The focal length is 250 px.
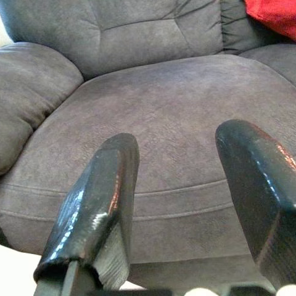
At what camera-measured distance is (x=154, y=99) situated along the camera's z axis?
419mm

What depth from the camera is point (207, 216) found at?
34.6 centimetres

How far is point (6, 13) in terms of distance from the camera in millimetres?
713

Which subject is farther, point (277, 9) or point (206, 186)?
point (277, 9)

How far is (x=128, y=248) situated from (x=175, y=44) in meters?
0.715

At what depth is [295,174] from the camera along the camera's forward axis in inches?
2.43

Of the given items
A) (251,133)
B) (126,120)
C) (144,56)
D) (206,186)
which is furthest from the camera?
(144,56)

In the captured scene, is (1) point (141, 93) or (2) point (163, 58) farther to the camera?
(2) point (163, 58)

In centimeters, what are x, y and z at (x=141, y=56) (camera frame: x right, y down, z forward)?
(-1.8, -26.3, 70.9)

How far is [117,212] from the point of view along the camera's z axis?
5.9 centimetres

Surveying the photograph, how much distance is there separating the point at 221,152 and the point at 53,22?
2.453ft

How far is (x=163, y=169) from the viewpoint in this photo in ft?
1.106

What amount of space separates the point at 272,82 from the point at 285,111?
91 millimetres

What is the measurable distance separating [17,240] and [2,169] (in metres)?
0.108

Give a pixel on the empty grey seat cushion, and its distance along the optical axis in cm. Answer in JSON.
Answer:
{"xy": [183, 129], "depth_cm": 35.9}

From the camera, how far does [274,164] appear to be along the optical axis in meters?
0.064

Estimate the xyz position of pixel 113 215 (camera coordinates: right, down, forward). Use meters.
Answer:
(-0.008, 0.016, 0.059)

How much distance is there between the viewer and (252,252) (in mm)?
78
